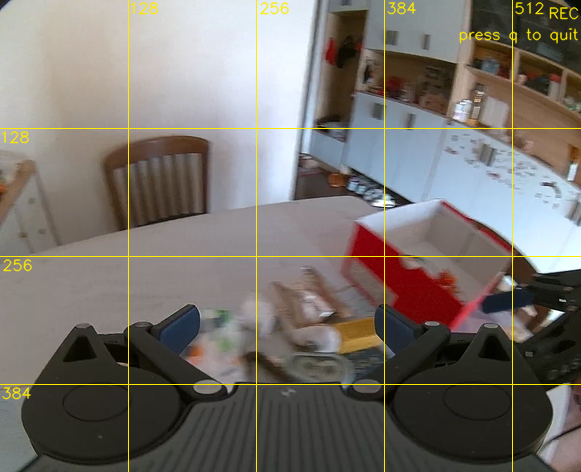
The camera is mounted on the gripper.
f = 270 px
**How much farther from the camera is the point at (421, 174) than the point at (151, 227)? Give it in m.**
1.49

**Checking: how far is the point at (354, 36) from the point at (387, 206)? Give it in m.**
2.00

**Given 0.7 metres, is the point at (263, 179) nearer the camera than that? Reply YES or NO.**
NO

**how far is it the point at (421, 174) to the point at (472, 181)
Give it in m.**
0.47

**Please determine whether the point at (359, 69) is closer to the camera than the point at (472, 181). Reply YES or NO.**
NO

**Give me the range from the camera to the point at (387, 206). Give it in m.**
2.36

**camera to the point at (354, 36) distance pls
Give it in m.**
2.34

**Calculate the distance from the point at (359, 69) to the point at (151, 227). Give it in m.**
2.51

